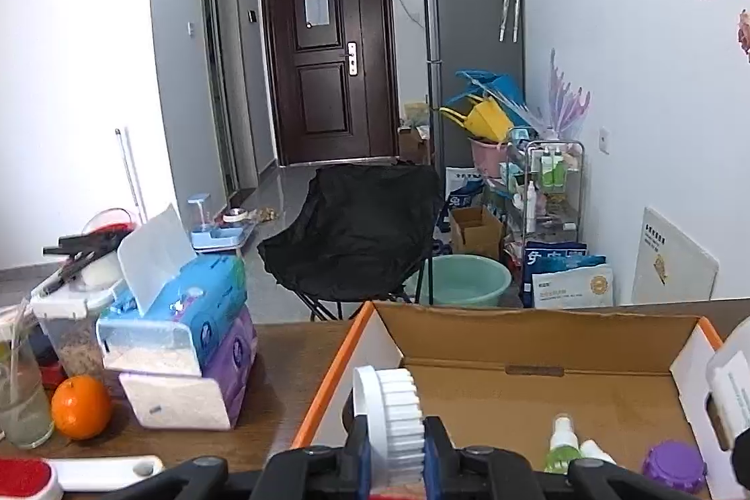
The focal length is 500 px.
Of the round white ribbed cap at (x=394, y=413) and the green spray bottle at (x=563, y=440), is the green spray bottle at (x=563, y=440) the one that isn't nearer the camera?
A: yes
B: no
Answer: A
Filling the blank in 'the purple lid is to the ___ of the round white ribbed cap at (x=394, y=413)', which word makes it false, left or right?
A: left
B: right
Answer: A
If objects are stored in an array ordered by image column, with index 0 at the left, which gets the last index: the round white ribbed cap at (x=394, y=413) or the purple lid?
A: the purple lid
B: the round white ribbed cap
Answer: A
